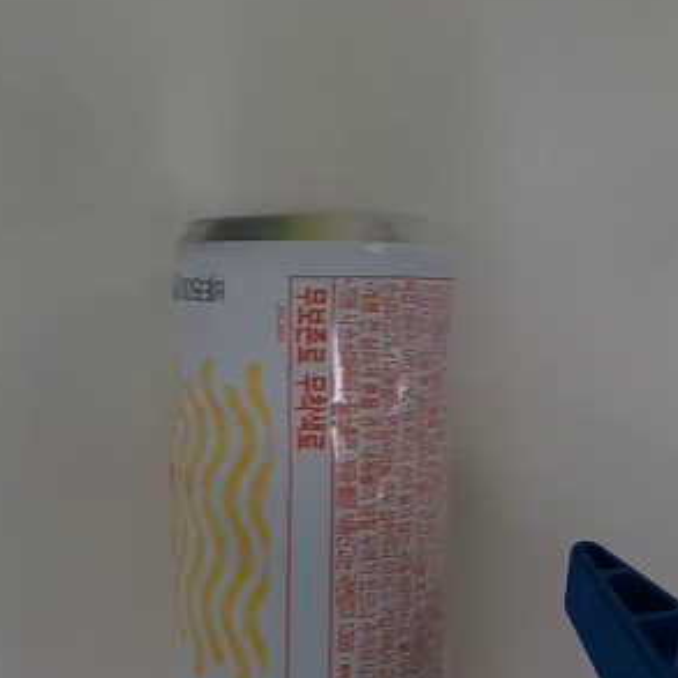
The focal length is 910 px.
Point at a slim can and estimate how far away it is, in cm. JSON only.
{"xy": [301, 616], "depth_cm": 14.7}
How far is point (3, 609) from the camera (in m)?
0.211
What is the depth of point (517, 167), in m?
0.188
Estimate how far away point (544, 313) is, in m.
0.188
